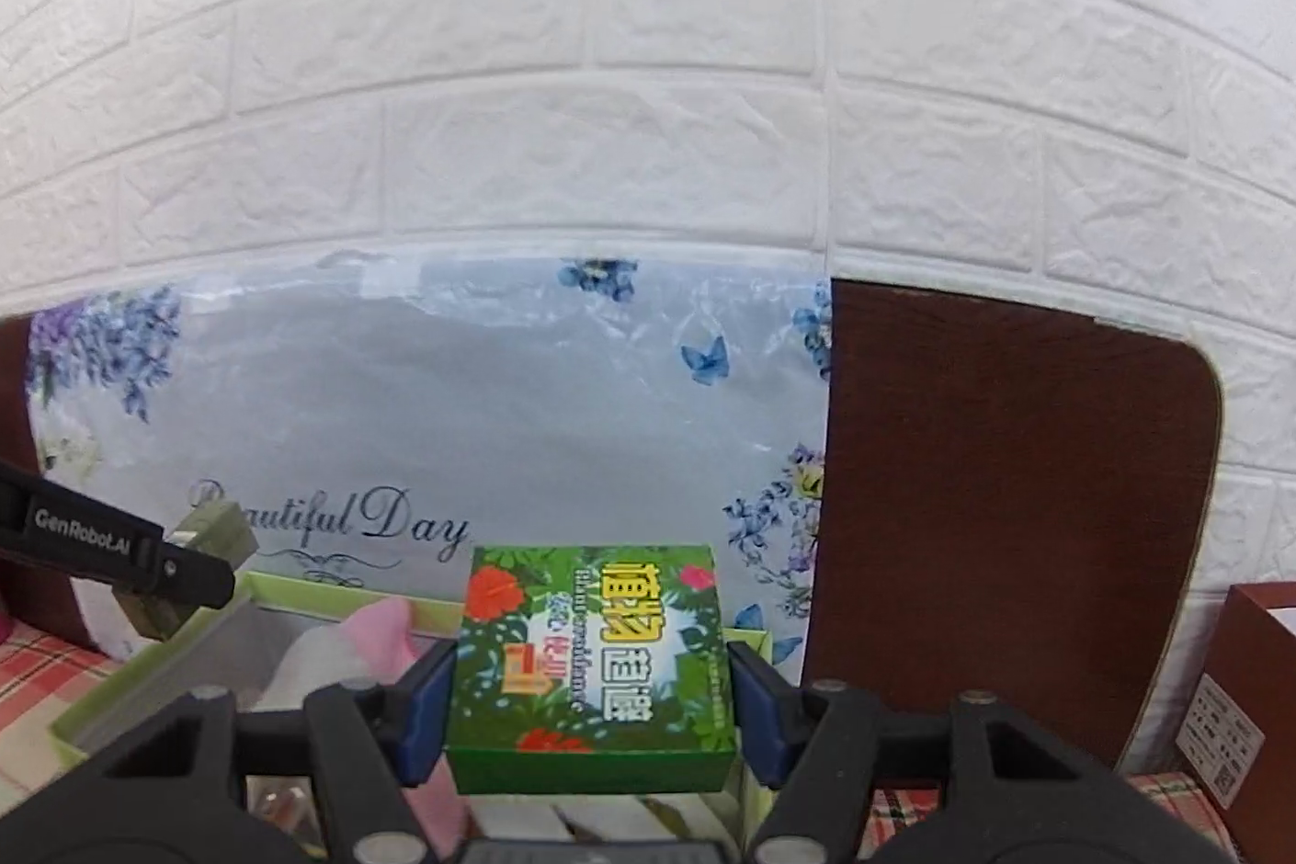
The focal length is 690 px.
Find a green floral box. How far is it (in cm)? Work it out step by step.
Position in the image: (589, 671)
Endpoints: (456, 670), (728, 670)
Size in pixels = 728 - 456 = 272 px
Physical size ≈ 5.2 cm
Depth = focal length × physical size / size in pixels = 690 × 5.2 / 272 = 13.2 cm
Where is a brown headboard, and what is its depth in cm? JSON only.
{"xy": [1018, 484], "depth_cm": 25.2}
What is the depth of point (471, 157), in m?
0.278
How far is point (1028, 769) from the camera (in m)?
0.069
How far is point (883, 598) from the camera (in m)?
0.280
